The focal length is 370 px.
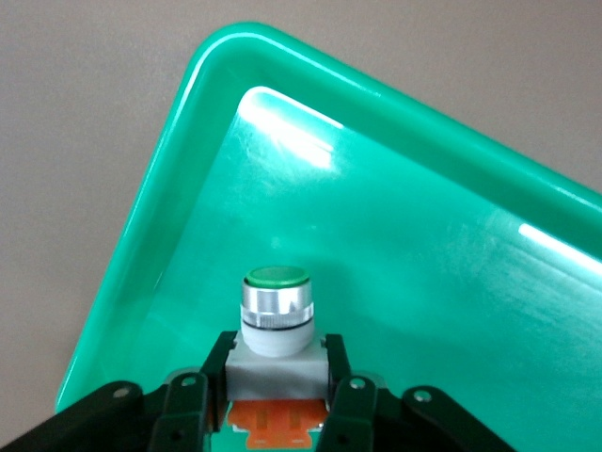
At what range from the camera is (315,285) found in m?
0.198

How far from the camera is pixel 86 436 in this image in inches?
3.62

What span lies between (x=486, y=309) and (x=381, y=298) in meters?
0.054

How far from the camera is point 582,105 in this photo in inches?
6.55

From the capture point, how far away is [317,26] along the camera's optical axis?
0.578 ft

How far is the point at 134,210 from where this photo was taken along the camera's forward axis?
17.8cm

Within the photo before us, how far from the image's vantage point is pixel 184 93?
0.167 meters

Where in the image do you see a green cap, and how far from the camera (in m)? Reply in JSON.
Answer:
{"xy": [277, 277], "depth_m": 0.137}

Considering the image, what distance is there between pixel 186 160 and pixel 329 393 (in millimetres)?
127

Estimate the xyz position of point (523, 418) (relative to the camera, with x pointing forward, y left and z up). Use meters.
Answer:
(0.193, -0.118, -0.101)

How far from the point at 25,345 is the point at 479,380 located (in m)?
0.274

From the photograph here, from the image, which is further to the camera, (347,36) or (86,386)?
(86,386)

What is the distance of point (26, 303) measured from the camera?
0.225 m

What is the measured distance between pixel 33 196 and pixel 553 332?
0.297 metres

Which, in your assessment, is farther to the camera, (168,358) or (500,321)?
(168,358)

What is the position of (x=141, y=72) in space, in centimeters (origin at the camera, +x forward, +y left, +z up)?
(19.2, 8.6, 8.3)

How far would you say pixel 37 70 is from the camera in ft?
0.654

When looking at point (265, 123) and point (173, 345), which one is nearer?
point (265, 123)
